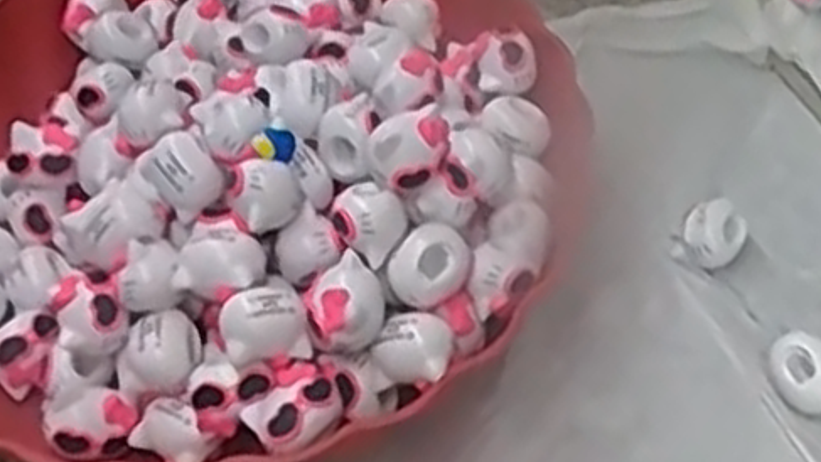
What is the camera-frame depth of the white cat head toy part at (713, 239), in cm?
41.4
